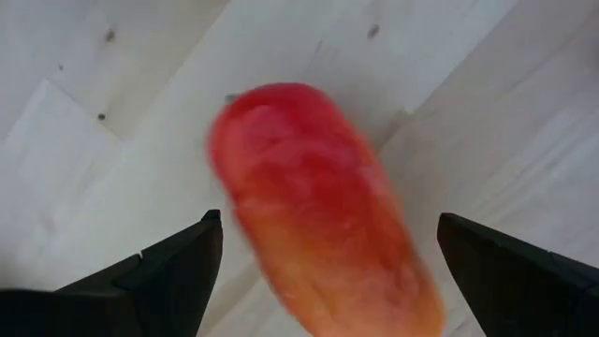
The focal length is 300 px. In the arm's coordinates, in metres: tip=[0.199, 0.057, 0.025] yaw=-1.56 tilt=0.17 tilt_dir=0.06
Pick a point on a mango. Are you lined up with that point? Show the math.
Mango: at (318, 206)
Going straight down, the gripper lands at: (330, 224)
Gap right in the image ≈ -0.005 m
Gap up in the image ≈ 0.008 m
Image right, in the arm's axes = (cos(yaw), sin(yaw)) = (cos(-1.56), sin(-1.56)) = (0.011, -1.000)
Image up, in the arm's axes = (-sin(yaw), cos(yaw)) = (1.000, 0.011)
Move = gap right · image right + gap up · image up = -0.005 · (0.011, -1.000) + 0.008 · (1.000, 0.011) = (0.008, 0.005) m
Goal = tip + move = (0.199, 0.057) + (0.008, 0.005) = (0.207, 0.062) m
Length of the move = √(0.008² + 0.005²) = 0.009 m
Lined up (within 0.02 m)? 0.009 < 0.02, so yes
